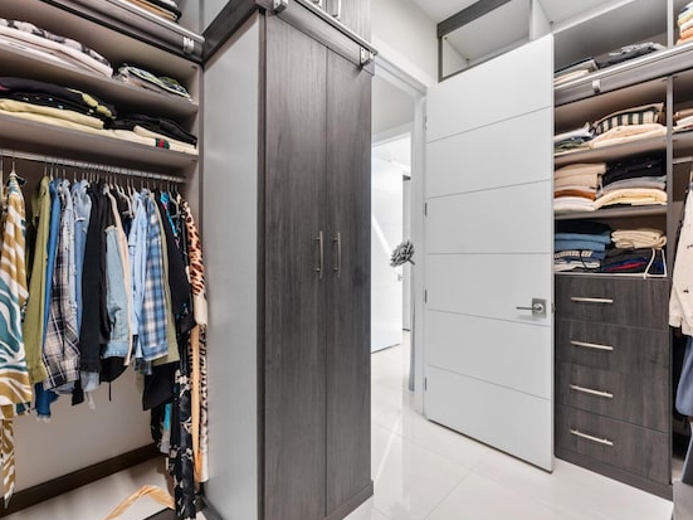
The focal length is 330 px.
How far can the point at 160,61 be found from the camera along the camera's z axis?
5.38 ft

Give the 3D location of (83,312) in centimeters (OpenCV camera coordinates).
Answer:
(-103, 21, 131)

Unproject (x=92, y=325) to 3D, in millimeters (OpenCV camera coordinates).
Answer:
(-995, 257, 1303)

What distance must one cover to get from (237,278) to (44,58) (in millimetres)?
1087

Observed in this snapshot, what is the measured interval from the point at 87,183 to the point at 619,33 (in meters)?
3.14

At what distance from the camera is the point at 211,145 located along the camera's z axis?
1607 mm

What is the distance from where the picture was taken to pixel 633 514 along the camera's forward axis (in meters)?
1.58

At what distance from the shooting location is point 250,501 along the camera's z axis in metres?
1.32

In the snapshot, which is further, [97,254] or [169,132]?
[169,132]

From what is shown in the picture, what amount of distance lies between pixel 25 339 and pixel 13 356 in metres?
0.09

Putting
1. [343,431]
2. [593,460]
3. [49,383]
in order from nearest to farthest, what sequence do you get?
[49,383] < [343,431] < [593,460]

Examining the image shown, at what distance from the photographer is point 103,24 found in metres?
1.37

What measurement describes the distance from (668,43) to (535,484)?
2474 mm

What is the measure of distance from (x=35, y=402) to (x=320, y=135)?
161 centimetres

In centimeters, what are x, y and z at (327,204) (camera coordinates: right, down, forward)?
(-8, -25, 150)

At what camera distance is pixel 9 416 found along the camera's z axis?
118cm

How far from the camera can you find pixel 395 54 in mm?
2298

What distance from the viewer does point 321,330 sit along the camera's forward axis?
1467mm

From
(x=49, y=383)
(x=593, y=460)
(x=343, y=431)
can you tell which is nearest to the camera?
(x=49, y=383)

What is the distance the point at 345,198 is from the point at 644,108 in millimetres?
1785

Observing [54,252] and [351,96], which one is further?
[351,96]

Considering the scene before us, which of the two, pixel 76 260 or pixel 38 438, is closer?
pixel 76 260

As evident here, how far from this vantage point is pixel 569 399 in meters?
1.99
